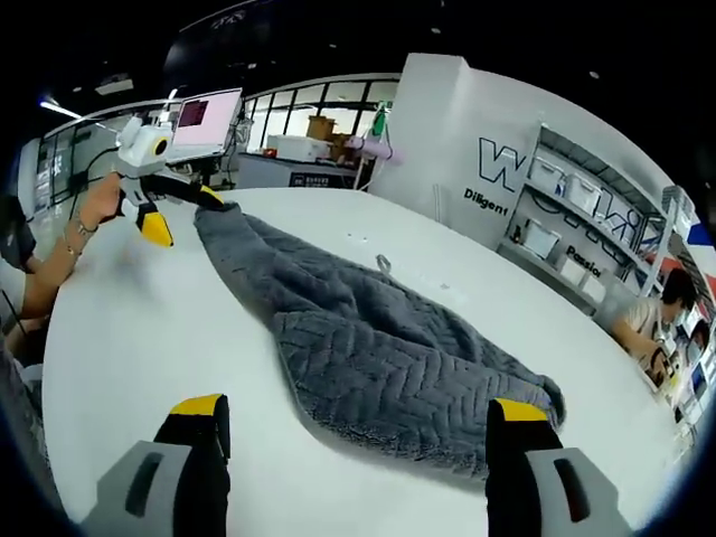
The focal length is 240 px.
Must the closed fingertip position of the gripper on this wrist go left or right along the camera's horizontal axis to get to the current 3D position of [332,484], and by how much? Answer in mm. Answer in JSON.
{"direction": "left", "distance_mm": 29}

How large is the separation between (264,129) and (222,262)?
22.420ft

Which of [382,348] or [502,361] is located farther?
[502,361]

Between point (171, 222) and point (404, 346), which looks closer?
point (404, 346)

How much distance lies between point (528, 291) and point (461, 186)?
2.251 m

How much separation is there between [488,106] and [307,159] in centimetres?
222.0

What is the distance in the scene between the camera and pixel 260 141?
521.0 centimetres

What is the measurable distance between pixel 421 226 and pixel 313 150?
6.363 ft

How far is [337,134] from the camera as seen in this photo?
8.792 feet

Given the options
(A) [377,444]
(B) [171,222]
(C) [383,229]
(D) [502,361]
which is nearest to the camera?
(A) [377,444]

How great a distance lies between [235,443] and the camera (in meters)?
0.123

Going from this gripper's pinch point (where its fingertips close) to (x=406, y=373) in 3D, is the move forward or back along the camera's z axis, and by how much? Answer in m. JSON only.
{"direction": "forward", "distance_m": 0.049}

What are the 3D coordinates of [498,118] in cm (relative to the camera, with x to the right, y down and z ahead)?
(160.7, -194.4, 181.5)

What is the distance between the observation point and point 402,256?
49.6 cm

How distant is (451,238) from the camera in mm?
782

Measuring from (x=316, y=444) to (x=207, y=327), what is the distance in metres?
0.158

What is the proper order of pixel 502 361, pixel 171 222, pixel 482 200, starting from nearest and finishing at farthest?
pixel 502 361 < pixel 171 222 < pixel 482 200

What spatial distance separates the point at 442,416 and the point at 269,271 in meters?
0.224

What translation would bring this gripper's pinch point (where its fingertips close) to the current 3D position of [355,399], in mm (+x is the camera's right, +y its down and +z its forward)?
(-14, 26, 28)

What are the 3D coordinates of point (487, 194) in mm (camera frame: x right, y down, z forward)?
(1434, -1037, 2194)

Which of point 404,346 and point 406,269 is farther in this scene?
point 406,269

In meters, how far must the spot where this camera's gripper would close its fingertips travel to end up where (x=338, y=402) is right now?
0.045

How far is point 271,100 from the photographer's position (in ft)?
15.009

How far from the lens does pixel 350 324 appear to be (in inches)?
7.63

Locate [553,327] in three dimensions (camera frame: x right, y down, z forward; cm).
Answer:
(45.9, 9.4, 40.8)

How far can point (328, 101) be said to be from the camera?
3799 mm

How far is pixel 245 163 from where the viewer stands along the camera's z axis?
7.867 ft
